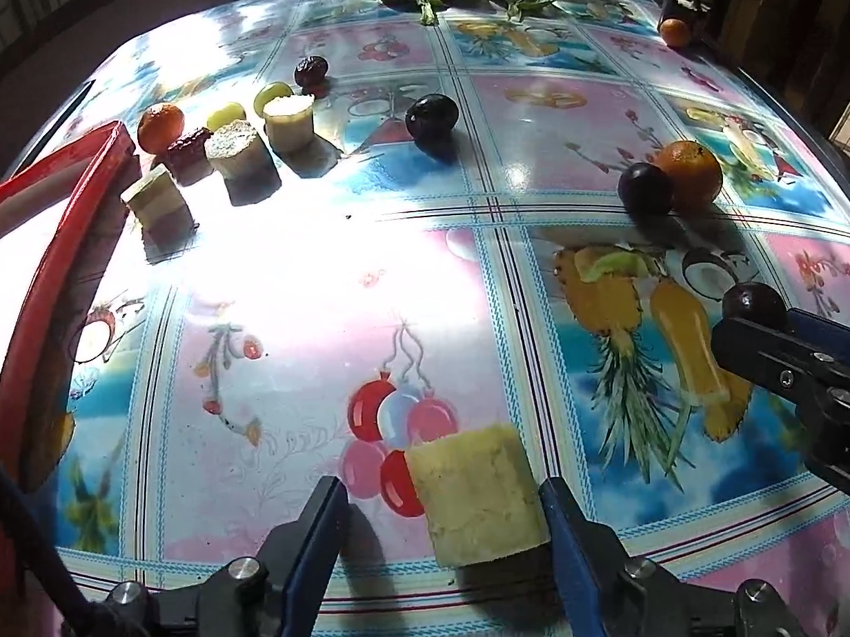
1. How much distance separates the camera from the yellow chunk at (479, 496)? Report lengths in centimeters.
Approximately 10.4 centimeters.
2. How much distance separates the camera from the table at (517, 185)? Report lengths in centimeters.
Approximately 18.6 centimeters.
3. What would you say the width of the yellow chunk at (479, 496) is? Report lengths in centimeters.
Around 2.9 centimeters across.
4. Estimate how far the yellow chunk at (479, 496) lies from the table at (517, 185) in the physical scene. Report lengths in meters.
roughly 0.148 meters
